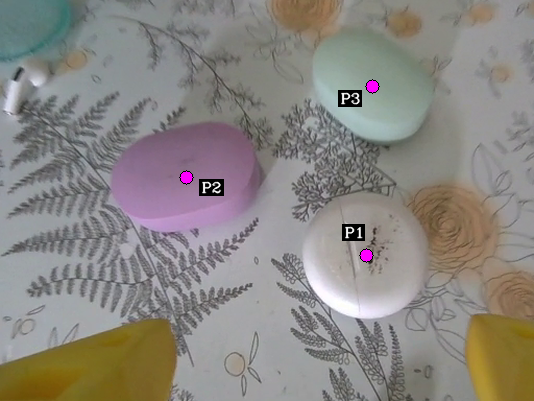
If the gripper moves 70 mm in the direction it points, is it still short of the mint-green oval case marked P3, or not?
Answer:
Yes
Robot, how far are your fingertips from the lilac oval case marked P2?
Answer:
93 mm
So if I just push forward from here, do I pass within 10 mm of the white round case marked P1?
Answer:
No
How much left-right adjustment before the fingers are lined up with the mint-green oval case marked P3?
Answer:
24 mm to the right
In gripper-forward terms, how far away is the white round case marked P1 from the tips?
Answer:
56 mm
